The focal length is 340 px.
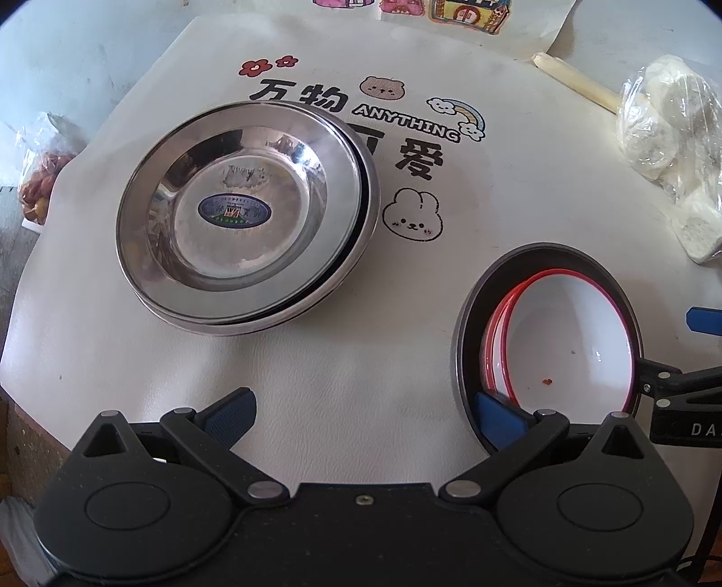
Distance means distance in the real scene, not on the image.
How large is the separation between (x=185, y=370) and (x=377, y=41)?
1.154ft

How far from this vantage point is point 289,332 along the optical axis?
19.5 cm

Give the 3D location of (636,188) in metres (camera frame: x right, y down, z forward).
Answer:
(0.283, -0.128, 0.248)

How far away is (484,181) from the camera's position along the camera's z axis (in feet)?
0.759

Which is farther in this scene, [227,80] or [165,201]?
[227,80]

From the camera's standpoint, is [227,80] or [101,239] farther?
[227,80]

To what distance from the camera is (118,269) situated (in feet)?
0.644

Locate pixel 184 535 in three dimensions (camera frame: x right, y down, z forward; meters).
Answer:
(-0.032, 0.039, 0.043)

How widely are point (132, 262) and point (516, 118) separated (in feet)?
1.081

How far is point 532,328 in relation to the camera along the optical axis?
0.557ft

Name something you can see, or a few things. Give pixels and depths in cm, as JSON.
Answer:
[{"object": "mat", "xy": [316, 370], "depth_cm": 19.1}]

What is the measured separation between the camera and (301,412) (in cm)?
18.5

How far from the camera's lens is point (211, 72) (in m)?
0.248

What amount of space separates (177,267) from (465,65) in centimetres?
32.6

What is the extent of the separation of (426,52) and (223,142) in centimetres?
23.0

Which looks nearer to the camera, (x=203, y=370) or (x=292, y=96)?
(x=203, y=370)

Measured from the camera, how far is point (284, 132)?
0.205 metres

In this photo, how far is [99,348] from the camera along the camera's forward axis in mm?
183
